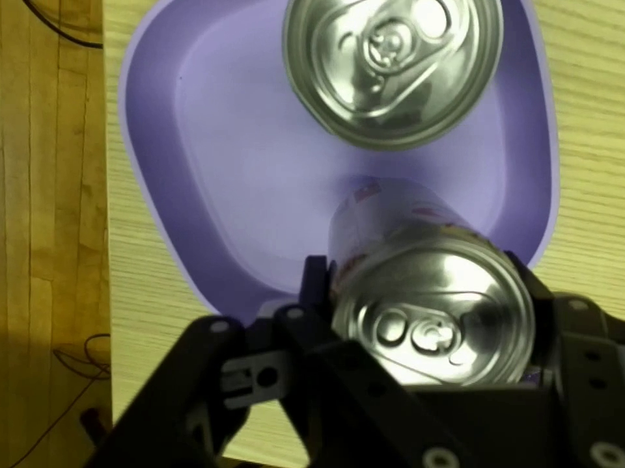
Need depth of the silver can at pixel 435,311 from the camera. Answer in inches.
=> 5.2
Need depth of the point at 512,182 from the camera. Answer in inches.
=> 9.1
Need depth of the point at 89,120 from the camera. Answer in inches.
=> 40.0
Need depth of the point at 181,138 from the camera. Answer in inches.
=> 9.2
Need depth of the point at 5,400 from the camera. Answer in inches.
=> 53.2
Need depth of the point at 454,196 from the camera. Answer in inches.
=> 9.4
